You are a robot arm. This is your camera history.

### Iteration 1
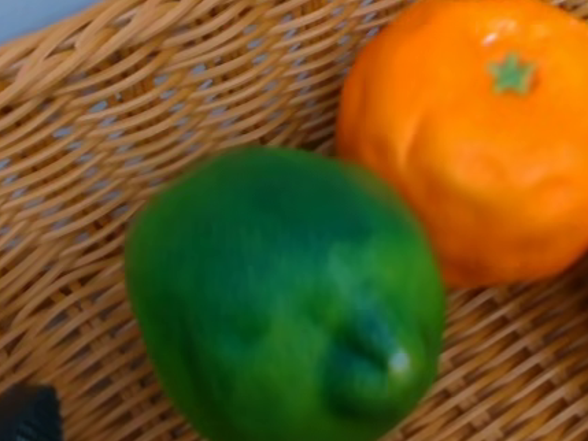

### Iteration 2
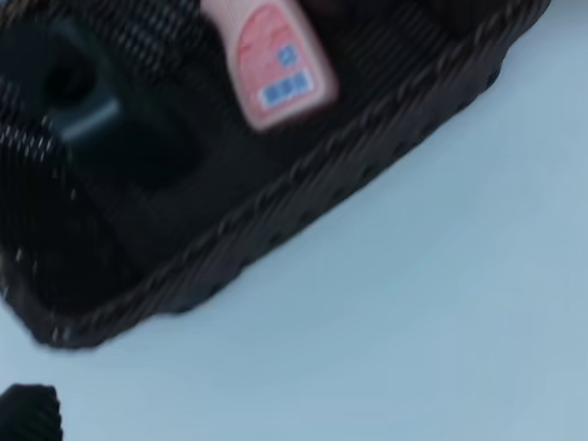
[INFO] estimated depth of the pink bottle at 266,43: 17.2 in
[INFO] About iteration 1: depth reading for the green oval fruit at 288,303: 5.4 in
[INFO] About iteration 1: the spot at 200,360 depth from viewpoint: 5.7 in
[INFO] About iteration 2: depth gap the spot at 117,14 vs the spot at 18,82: 3.4 in
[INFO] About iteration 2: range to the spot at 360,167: 16.6 in
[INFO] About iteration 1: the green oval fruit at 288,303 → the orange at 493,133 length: 2.4 in
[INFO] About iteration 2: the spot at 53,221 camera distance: 18.1 in
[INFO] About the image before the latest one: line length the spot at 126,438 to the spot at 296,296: 3.6 in
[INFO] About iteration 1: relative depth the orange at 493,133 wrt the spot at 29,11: -1.9 in
